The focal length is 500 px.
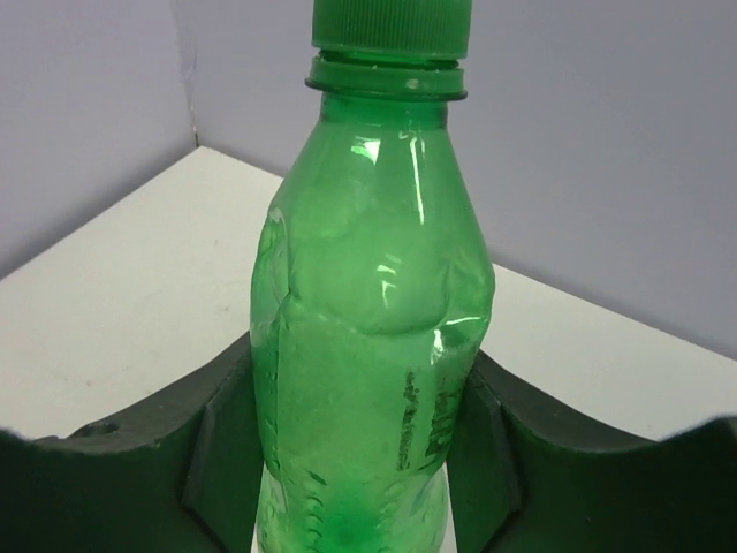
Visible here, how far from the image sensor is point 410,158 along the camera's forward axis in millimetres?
95

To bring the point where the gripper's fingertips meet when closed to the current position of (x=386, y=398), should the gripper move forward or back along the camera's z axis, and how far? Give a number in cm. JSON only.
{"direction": "back", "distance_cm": 4.7}

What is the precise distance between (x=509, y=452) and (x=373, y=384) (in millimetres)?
33

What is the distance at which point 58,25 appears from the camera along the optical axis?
616mm

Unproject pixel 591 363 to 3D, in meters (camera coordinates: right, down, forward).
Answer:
(0.292, 0.114, 0.654)

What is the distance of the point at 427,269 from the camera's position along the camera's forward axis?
0.097 m

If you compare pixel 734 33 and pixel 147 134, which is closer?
pixel 734 33

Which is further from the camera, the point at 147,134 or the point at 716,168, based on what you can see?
the point at 147,134

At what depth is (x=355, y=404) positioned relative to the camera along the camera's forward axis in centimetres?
10.2

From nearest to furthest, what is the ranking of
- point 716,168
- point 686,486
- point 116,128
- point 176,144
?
point 686,486 < point 716,168 < point 116,128 < point 176,144

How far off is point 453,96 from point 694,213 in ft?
2.019

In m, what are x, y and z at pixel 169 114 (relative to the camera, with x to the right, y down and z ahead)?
(-0.337, -0.274, 0.842)

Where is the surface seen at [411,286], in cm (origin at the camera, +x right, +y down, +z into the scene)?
(0.8, 0.2, 9.6)

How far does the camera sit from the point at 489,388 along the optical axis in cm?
9.6

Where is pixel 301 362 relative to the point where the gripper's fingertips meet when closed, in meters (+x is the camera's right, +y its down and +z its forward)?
(-0.010, -0.001, -0.048)

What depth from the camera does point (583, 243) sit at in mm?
682

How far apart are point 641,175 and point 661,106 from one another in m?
0.084

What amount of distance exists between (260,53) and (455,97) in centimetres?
73.2

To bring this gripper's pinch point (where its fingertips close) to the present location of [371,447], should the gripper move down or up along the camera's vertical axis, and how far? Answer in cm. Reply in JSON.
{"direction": "down", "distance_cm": 1.9}

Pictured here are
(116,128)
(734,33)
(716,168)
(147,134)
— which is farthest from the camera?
(147,134)

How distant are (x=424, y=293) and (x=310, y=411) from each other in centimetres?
3.5

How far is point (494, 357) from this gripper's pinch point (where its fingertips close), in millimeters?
534

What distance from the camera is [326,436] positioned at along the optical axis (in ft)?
0.351

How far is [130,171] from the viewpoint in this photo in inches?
31.96

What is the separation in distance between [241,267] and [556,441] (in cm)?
68.6

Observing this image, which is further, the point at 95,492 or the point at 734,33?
the point at 734,33

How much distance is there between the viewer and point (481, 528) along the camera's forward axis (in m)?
0.090
